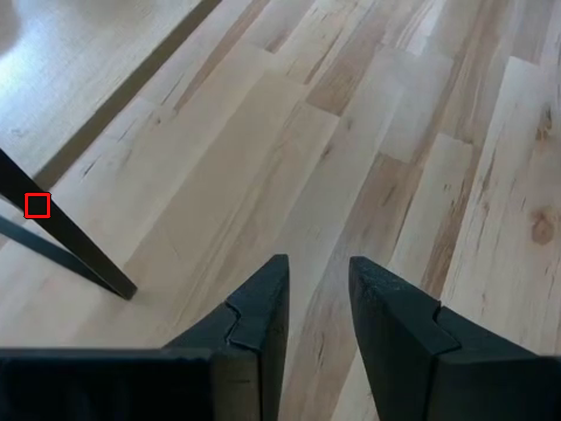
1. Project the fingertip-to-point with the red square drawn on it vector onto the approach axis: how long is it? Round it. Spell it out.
Four centimetres
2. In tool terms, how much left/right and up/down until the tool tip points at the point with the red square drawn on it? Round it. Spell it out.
Left by eleven centimetres, up by one centimetre
